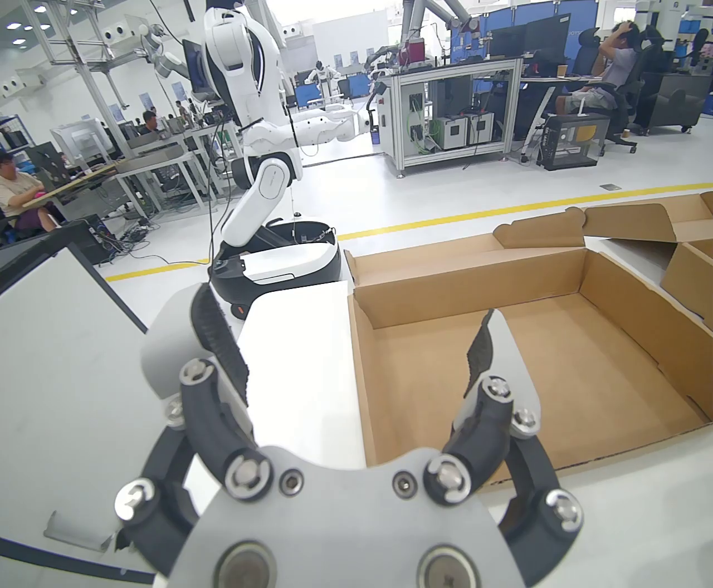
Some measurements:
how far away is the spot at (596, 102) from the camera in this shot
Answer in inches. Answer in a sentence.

The spot at (596, 102) lies at roughly 93.0 in from the camera.

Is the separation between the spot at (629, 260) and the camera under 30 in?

Yes

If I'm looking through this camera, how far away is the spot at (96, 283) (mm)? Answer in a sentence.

The spot at (96, 283) lies at roughly 435 mm from the camera.

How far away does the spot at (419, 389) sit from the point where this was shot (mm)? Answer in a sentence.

The z-distance from the camera to the spot at (419, 389) is 291 mm.

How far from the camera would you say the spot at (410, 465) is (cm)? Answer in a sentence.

Relative to the camera, the spot at (410, 465) sits at a depth of 6.2 cm.

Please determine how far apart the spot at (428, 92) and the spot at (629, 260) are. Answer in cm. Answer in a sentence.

The direct distance between the spot at (428, 92) and the spot at (629, 260) works out to 323.1 cm.

